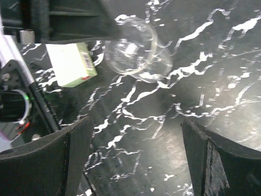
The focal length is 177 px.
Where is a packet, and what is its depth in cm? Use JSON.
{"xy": [75, 61], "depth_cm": 28.6}
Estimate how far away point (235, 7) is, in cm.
24.5
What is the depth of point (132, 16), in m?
0.29
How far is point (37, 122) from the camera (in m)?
0.35
